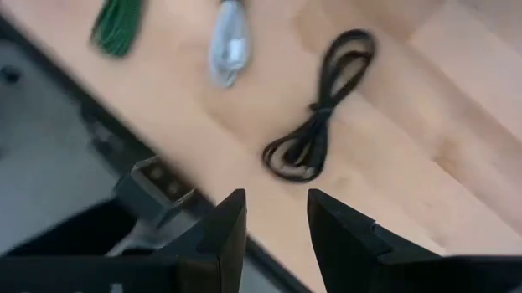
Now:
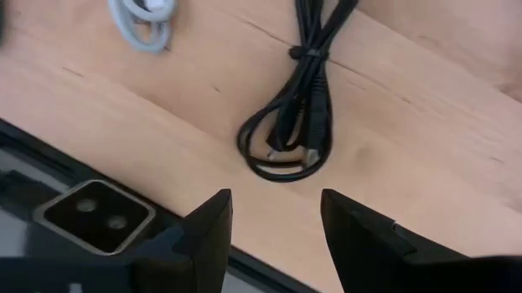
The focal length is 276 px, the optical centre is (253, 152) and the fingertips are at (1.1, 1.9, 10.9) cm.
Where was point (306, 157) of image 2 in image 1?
[305, 174]
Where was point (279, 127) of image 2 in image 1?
[292, 151]
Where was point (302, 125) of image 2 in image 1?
[307, 153]
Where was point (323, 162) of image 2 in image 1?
[315, 177]
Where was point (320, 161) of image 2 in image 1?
[314, 176]
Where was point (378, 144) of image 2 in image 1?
[353, 177]
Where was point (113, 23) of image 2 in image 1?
[206, 64]
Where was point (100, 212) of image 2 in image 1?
[164, 179]
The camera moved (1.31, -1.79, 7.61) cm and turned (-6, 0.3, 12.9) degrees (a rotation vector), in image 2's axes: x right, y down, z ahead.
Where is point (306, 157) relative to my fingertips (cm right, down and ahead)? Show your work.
In image 1: (305, 174)
Lens distortion: small
Without the rotation = (305, 174) rotated by (6, -0.3, -12.9) degrees = (304, 133)
Parallax in y = 133 - 157 = -24 px
Pixels from centre = 133 - 152 = -19 px
Depth = (focal length * move down - pixels from centre * move ahead) / parallax = (276 * (-1.79) - (-19) * 7.61) / (-24) = (-494.04 - (-144.59)) / (-24) = -349.45 / (-24) = 14.6 cm
Right of the camera = (x - centre x) * depth / focal length = (306 - 253) * 14.6 / 276 = 2.8 cm
Down from the camera = (y - centre y) * depth / focal length = (157 - 152) * 14.6 / 276 = 0.3 cm
From the fingertips = (right, down, depth) - fingertips = (2.8, 0.3, 14.6) - (1.1, 1.9, 10.9) = (1.7, -1.6, 3.7) cm
Between the fingers? no
